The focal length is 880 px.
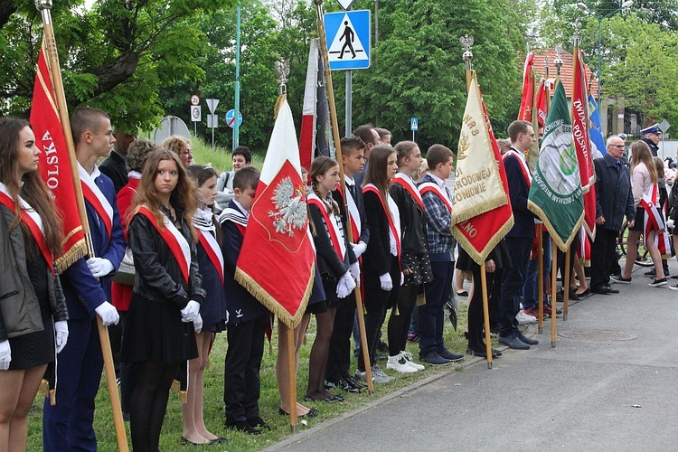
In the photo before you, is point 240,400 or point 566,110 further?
point 566,110

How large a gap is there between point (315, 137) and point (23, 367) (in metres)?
3.68

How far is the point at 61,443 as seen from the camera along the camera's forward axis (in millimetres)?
5012

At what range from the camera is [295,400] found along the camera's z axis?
6.21 meters

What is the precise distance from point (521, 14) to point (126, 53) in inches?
2354

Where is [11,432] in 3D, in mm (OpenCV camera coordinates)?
(-1623, 1023, 4355)

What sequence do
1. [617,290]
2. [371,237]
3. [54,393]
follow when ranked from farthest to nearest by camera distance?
[617,290] > [371,237] > [54,393]

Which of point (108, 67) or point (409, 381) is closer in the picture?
point (409, 381)

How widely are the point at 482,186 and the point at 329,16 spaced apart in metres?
2.79

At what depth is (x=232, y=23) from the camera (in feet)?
172

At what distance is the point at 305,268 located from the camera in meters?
6.38

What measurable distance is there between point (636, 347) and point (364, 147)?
12.3 ft

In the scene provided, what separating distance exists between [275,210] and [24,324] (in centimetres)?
239

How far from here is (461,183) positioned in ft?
27.9

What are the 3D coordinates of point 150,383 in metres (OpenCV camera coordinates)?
(-1.15, 0.96, 5.36)

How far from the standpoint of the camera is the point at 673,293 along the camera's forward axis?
12.7m

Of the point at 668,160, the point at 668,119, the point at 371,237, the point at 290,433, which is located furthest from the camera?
the point at 668,119

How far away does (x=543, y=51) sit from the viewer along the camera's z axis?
185 feet

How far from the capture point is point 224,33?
5238 centimetres

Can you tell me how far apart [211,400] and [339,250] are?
159 cm

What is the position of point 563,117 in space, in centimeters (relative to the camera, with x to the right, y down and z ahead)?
(248, -120, 971)

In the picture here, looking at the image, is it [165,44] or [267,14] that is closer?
[165,44]

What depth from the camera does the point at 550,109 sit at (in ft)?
31.8
